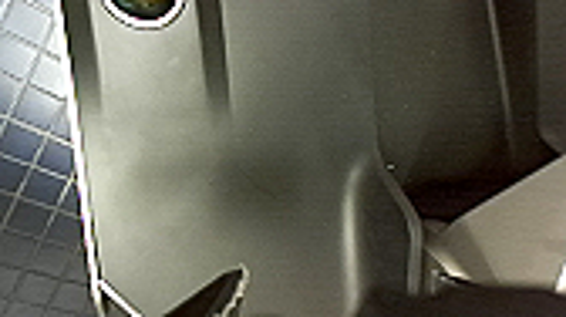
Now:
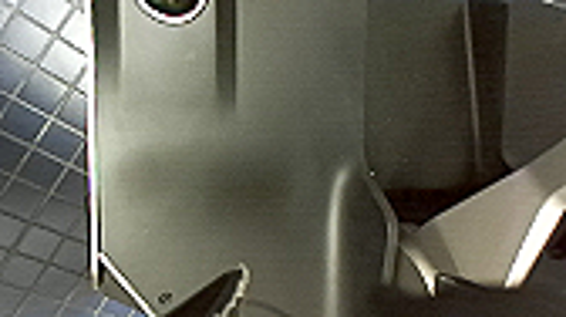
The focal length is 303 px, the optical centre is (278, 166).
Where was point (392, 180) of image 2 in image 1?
[412, 173]
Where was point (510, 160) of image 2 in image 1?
[551, 139]
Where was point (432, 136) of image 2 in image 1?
[455, 119]
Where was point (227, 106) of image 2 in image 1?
[220, 109]
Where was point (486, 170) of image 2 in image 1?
[522, 152]
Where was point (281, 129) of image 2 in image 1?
[282, 130]
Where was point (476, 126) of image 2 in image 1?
[506, 102]
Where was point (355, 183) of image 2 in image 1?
[369, 179]
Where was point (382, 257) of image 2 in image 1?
[406, 262]
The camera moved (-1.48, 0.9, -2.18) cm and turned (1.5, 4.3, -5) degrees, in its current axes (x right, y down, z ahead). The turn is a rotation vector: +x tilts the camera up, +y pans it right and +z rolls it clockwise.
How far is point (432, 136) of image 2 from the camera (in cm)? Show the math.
Match in image 1: (455, 119)
Lens distortion: small
Corrected for the turn = (455, 119) rotated by (-1.5, -4.3, 5) degrees = (428, 143)
Disparity in y = 143 − 136 = 7 px, too small to triangulate
Depth ≈ 35.9 cm
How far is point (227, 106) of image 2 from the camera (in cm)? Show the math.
Match in image 1: (220, 109)
Lens distortion: small
Corrected for the turn = (220, 109) rotated by (-1.5, -4.3, 5) degrees = (201, 110)
Disparity in x = 201 − 227 = -26 px
Pixels from centre = 201 − 278 = -77 px
Depth = (focal length × move right − pixels from centre × move ahead) ÷ disparity = (303 × (-1.48) − (-77) × (-2.18)) ÷ (-26) = (-448.44 − 167.86) ÷ (-26) = -616.3 ÷ (-26) = 23.7 cm
